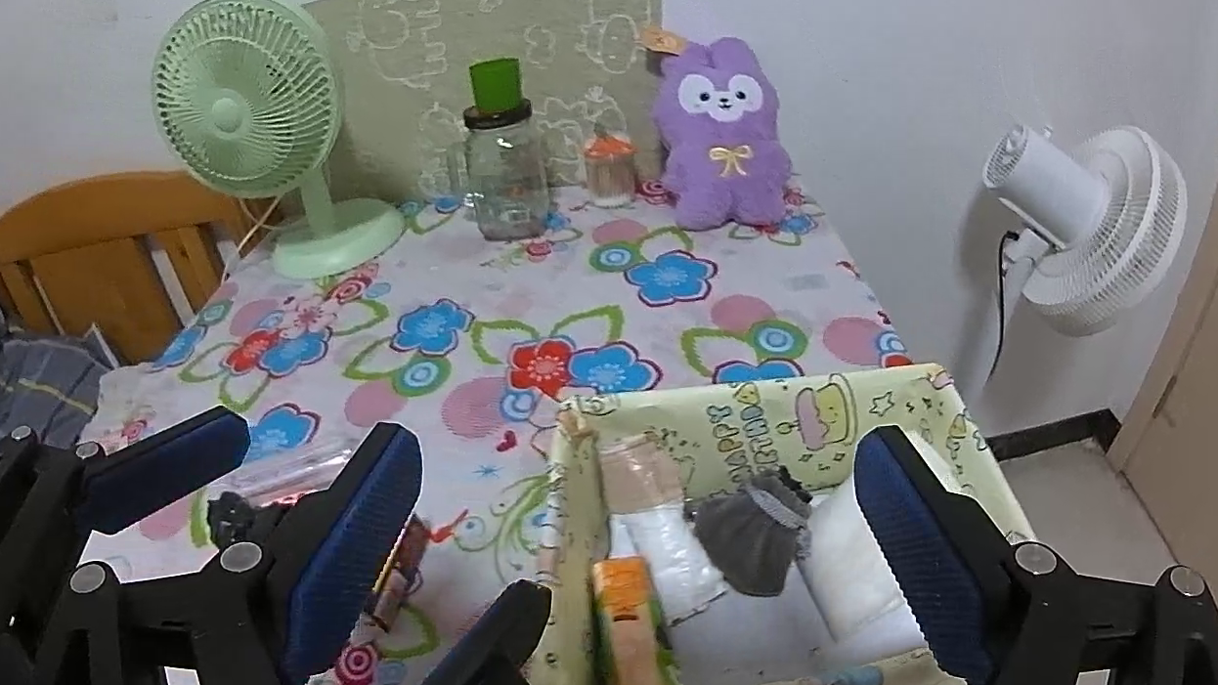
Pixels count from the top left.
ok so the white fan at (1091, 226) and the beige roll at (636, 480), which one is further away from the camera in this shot the white fan
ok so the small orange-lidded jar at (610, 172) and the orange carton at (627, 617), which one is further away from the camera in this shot the small orange-lidded jar
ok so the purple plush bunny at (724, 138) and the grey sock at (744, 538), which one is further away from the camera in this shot the purple plush bunny
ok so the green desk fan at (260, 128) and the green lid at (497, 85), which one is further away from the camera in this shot the green lid
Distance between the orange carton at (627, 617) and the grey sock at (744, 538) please 7.4 centimetres
